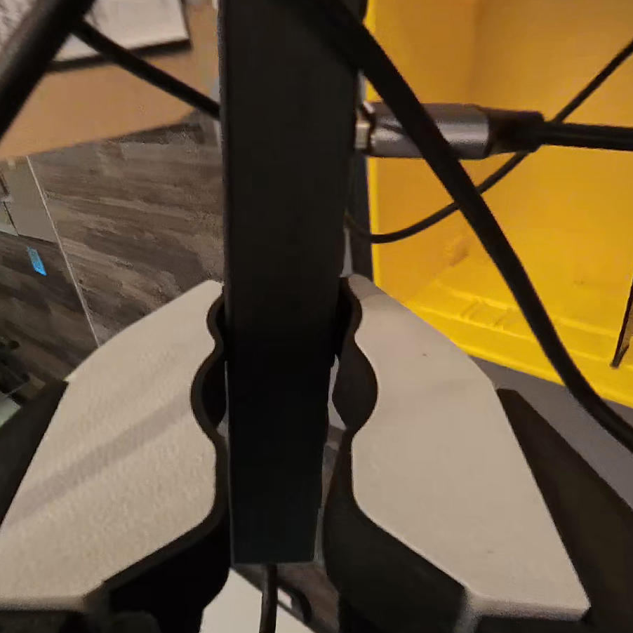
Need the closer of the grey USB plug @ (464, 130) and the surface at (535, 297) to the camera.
The grey USB plug @ (464, 130)

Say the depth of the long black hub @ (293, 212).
Around 0.098 m

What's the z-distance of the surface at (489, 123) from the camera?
Around 0.104 m

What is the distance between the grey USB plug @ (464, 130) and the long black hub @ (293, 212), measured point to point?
Around 0.035 m

